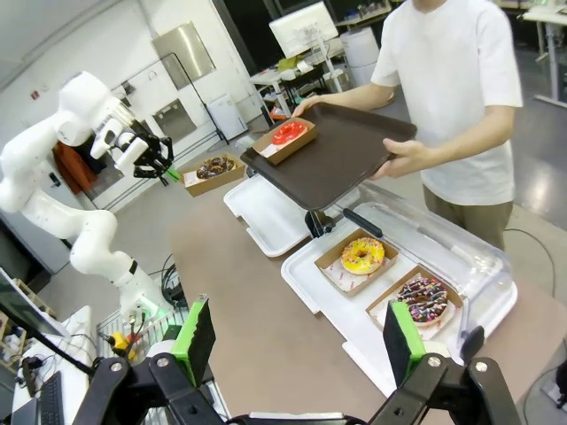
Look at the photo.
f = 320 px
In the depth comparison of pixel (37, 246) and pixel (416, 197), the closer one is pixel (416, 197).
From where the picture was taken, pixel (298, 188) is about 0.65 m away.
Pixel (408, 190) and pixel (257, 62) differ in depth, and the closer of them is pixel (408, 190).
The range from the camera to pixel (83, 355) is 0.90 m.
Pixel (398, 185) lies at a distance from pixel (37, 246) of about 4.59 m.
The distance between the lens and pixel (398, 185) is 2.15 m.
